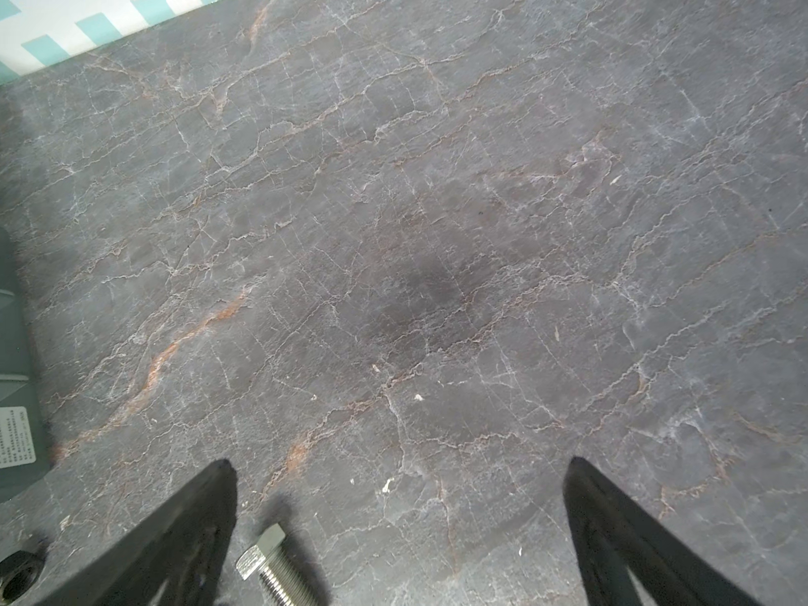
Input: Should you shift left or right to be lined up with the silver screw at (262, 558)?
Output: left
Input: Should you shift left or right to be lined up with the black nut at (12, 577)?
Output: left
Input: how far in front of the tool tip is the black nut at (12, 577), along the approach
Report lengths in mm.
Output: 43
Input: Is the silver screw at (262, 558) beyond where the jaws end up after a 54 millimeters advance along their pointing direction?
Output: nope
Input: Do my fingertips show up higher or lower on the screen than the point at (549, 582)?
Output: higher
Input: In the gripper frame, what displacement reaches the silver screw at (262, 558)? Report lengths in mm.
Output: 67 left, 100 down and 33 forward
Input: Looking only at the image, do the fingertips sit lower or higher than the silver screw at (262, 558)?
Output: higher
